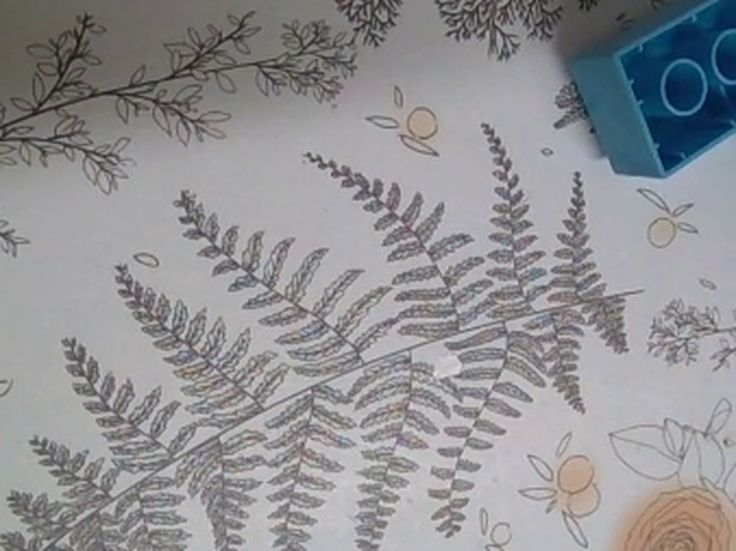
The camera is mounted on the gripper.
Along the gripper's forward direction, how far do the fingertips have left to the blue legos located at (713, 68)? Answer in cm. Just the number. 12.2
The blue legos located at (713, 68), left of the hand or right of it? right
